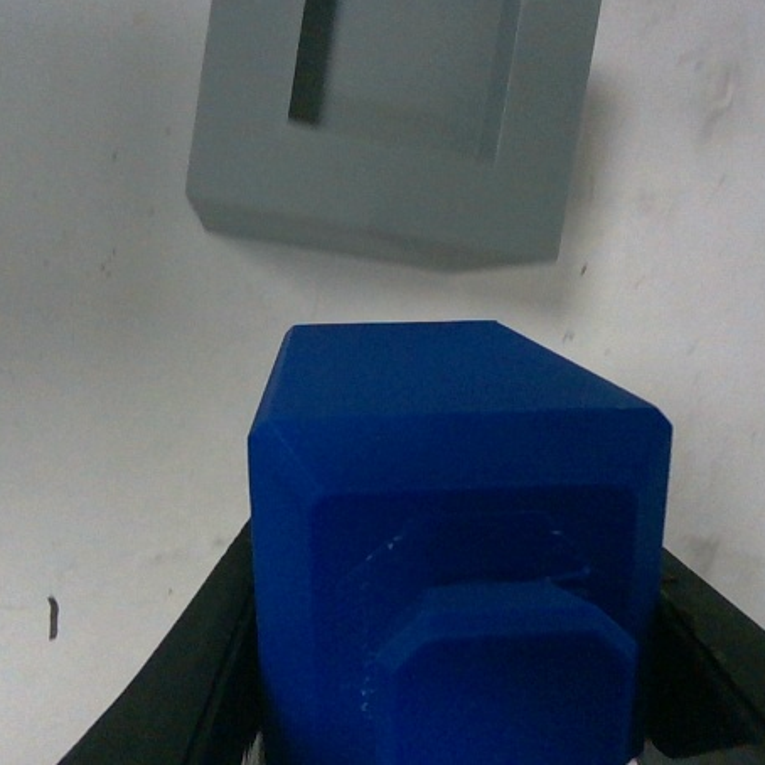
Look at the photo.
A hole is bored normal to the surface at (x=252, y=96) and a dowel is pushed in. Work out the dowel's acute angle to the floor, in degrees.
88
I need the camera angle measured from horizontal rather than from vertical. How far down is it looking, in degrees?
76
